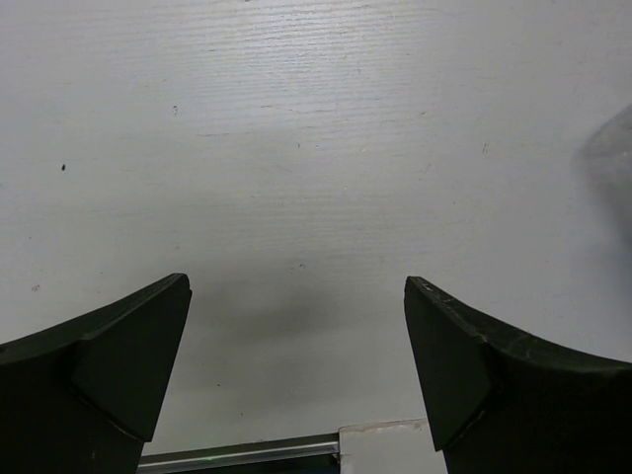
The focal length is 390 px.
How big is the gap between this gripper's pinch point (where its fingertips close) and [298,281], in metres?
0.110

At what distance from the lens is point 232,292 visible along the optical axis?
256 mm

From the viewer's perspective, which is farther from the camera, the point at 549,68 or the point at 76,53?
the point at 549,68

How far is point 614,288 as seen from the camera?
0.936ft

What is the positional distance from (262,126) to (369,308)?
140 millimetres

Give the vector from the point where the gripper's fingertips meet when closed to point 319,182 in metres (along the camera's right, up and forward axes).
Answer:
(0.012, 0.054, 0.096)

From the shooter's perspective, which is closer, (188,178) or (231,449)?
(188,178)

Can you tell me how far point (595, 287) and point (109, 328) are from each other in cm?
32.3

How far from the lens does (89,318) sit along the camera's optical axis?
0.323ft

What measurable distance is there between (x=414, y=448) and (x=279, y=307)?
0.156m

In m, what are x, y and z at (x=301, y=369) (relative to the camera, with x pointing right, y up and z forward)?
(-0.005, -0.091, 0.274)

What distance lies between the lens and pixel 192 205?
0.241 meters

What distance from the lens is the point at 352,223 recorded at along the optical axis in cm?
25.4

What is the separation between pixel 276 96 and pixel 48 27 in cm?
13.0

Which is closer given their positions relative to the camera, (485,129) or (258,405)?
(485,129)

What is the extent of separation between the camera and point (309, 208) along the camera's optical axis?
249 millimetres

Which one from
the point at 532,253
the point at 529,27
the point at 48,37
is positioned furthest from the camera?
the point at 532,253

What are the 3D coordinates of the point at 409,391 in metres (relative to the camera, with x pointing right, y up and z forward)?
(0.075, -0.112, 0.288)

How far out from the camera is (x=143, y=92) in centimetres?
22.3

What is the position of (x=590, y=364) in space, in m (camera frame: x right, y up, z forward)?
(0.047, -0.021, 0.064)

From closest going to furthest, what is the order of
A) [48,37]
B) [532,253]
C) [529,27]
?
1. [48,37]
2. [529,27]
3. [532,253]

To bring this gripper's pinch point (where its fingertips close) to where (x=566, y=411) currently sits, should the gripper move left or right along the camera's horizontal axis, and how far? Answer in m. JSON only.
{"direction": "right", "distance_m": 0.042}

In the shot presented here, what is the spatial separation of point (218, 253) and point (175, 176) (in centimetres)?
5.5

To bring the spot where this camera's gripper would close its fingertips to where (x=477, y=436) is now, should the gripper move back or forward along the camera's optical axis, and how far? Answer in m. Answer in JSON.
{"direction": "back", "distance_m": 0.066}

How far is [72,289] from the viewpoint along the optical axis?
0.245 m

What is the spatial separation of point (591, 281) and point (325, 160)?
0.217 m

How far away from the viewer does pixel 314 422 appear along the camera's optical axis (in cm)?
28.6
